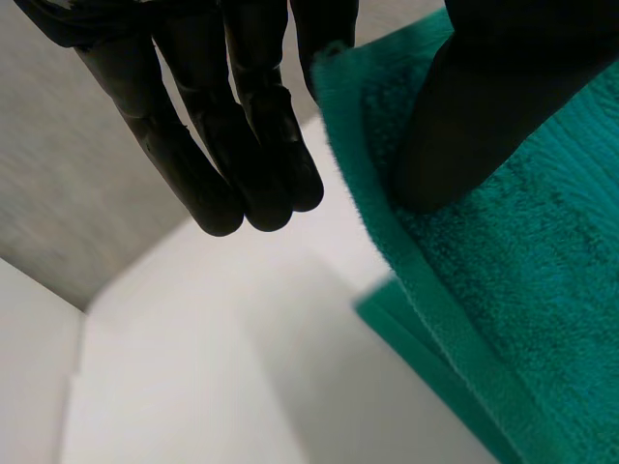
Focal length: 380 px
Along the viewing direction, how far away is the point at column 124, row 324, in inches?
Around 19.6 in.
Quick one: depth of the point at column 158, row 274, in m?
The depth is 0.549 m.
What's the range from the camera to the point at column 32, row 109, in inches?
It's 19.3 in away.
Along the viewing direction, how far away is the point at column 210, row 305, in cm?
42.1 cm.
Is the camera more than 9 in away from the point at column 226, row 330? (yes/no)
Yes
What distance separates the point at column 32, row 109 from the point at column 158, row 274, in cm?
About 26.9 cm.
